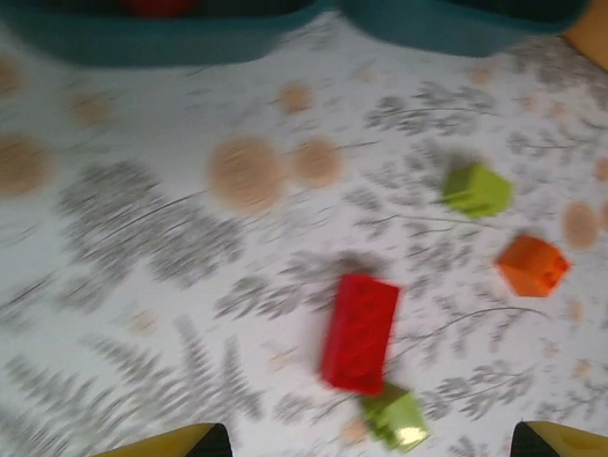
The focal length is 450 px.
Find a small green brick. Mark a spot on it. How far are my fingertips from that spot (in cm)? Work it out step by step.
Where the fingertips would meet: pixel (370, 443), depth ≈ 9.4 cm
Small green brick: pixel (475, 191), depth ≈ 27.2 cm
Ahead = object depth − fingertip depth = 27.2 − 9.4 = 17.8 cm
Right of the fingertips ≈ 6.7 cm
Down from the fingertips ≈ -8.7 cm
Total distance = √(ahead² + right² + down²) = √(17.8² + 6.7² + (-8.7)²) = 20.9 cm
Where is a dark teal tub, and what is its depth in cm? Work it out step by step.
Location: (462, 28)
Edges: (360, 28), (566, 28)
Apparent size = 566 − 360 = 206 px
Physical size ≈ 11.8 cm
Distance from the camera = focal length × physical size ÷ apparent size = 450 × 11.8 ÷ 206 = 25.8 cm
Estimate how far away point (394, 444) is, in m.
0.25
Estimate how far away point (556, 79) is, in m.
0.34
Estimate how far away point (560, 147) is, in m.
0.34
